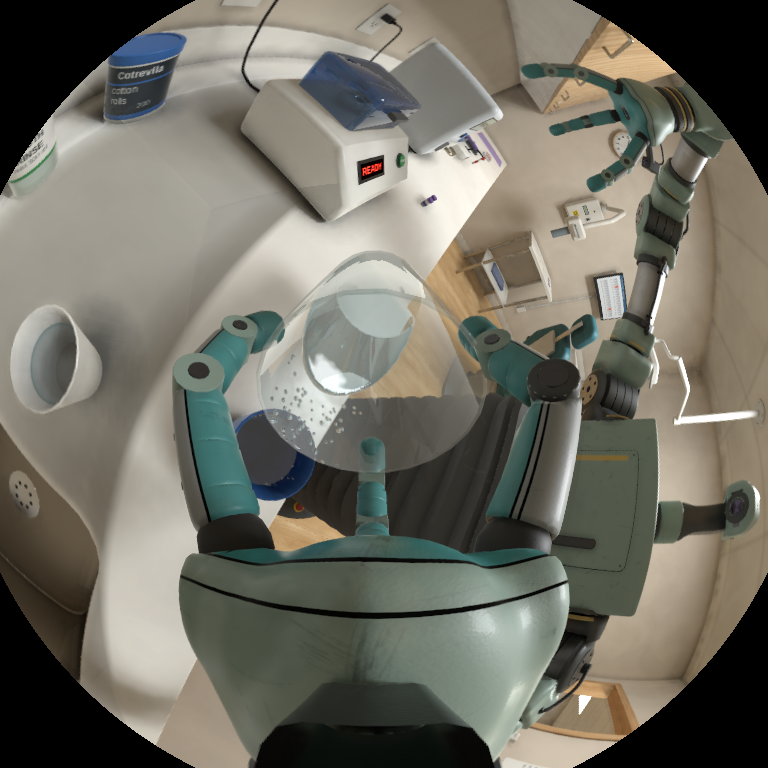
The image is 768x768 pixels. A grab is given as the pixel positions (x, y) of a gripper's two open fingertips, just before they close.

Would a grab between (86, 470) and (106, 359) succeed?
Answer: No

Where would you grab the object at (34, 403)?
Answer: [[63, 424], [87, 313]]

